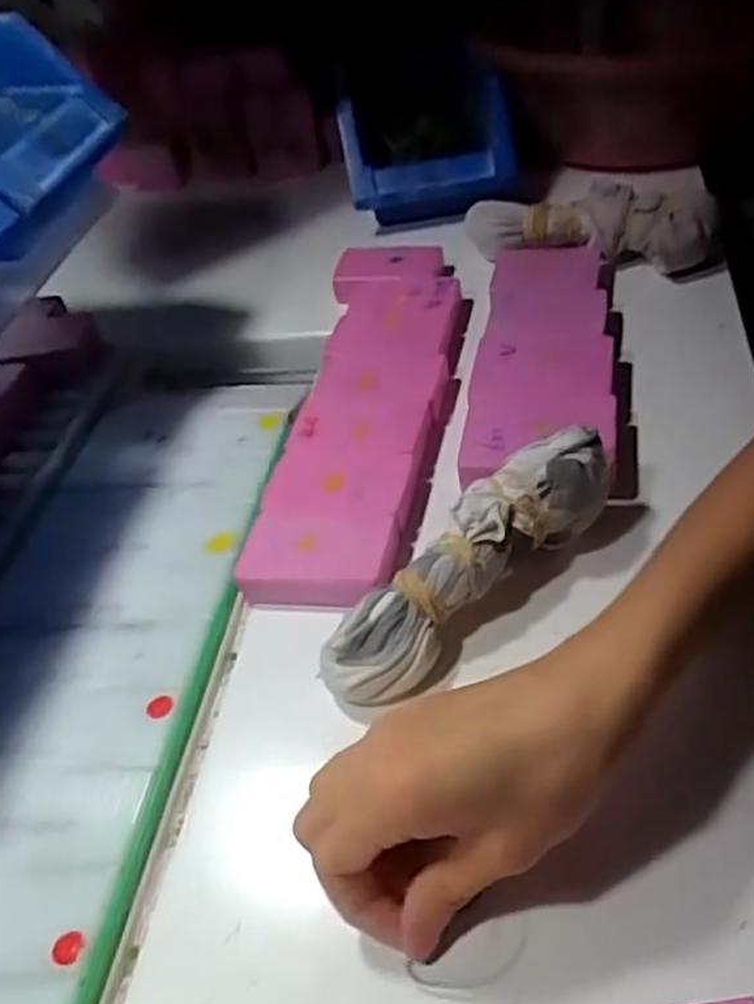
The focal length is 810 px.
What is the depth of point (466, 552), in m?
0.331
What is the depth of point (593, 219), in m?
0.512
